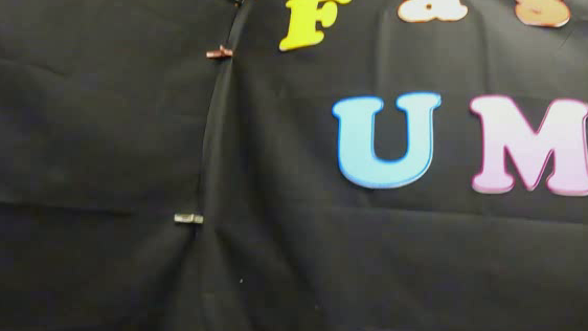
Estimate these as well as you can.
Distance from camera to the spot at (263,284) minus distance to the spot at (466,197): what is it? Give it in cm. Roughly 21.2 cm.
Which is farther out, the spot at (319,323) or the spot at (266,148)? The spot at (266,148) is further away.
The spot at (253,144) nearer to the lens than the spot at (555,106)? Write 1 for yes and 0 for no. 0
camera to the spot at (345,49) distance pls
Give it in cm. Maybe 118.8 cm.
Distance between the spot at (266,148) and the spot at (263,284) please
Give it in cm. Roughly 49.9 cm in a straight line.
